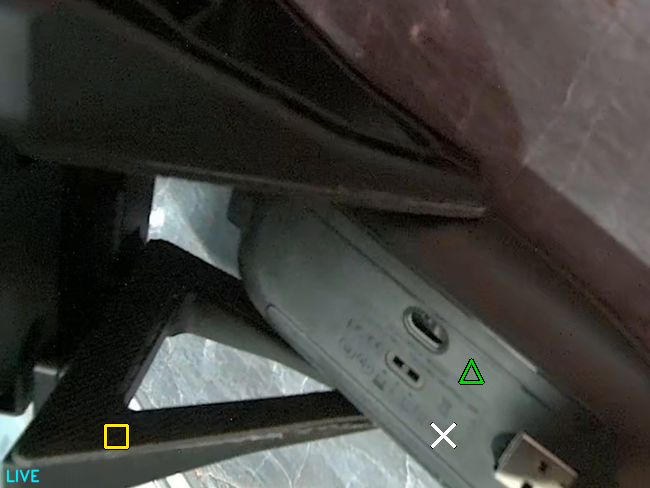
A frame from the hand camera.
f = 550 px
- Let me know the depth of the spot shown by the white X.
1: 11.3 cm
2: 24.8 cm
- 1
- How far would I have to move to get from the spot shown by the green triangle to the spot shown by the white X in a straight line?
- 1.6 cm
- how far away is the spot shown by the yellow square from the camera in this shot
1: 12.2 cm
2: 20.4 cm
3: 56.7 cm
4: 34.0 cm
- 1
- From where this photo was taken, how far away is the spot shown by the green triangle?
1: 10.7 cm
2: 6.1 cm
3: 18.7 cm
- 1
